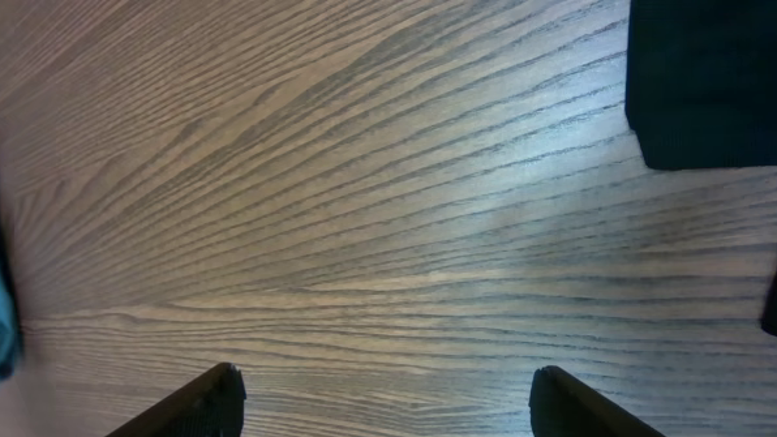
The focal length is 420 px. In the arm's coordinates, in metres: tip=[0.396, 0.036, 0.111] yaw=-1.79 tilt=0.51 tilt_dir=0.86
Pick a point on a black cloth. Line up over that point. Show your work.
Black cloth: at (716, 108)
Spot straight below the gripper: (500, 263)
Gap right in the picture ≈ 0.074 m
Gap up in the picture ≈ 0.067 m
Picture right, in the arm's axes = (cos(yaw), sin(yaw)) = (cos(-1.79), sin(-1.79)) = (-0.217, -0.976)
Picture up, in the arm's axes = (-sin(yaw), cos(yaw)) = (0.976, -0.217)
Move = gap right × picture right + gap up × picture up = 0.074 × (-0.217, -0.976) + 0.067 × (0.976, -0.217) = (0.049, -0.087) m
New position = tip + move = (0.396, 0.036) + (0.049, -0.087) = (0.445, -0.051) m
Length of the move = √(0.049² + (-0.087)²) = 0.100 m
Lined up already (within 0.02 m)? 0.100 ≥ 0.02, so no
